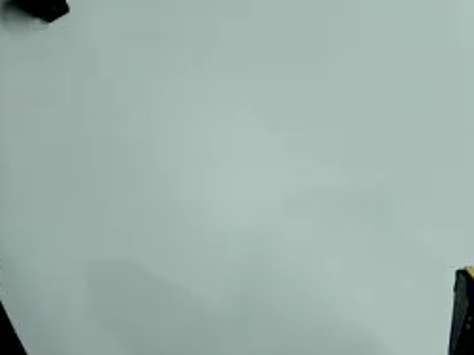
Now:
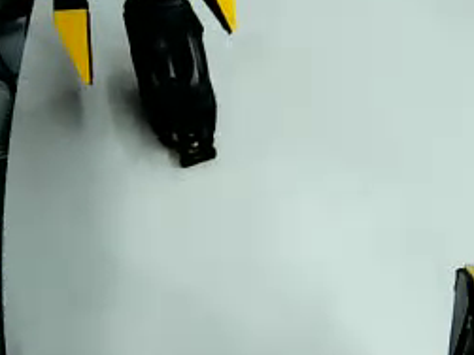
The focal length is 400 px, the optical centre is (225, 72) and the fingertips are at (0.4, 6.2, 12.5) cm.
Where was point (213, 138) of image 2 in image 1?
[65, 1]
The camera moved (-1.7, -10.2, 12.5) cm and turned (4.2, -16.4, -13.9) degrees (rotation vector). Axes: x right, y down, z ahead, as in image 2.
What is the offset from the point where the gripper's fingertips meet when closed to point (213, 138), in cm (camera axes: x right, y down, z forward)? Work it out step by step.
Match in image 1: (65, 1)
Lens distortion: too large to triangulate
Estimated depth ~ 25.1 cm
Right of the camera = (x - centre x) * depth / focal length = (213 - 225) * 25.1 / 400 = -0.8 cm
Down from the camera = (y - centre y) * depth / focal length = (138 - 72) * 25.1 / 400 = 4.1 cm
Offset = (right, down, depth) - fingertips = (-0.8, 4.1, 25.1) - (0.4, 6.2, 12.5) = (-1.2, -2.1, 12.6) cm
Would the fingertips close on that exact spot? no
